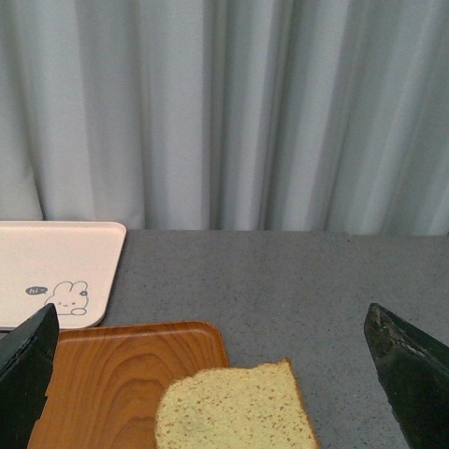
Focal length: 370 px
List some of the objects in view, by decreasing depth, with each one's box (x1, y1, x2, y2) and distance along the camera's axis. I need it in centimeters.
- brown wooden tray: [28, 321, 228, 449]; 40.7 cm
- bread slice: [155, 359, 320, 449]; 35.1 cm

